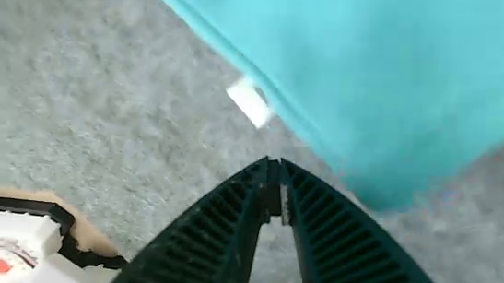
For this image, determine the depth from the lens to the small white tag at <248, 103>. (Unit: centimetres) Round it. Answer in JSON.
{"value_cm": 15}
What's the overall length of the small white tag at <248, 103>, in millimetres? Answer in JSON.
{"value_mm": 19}
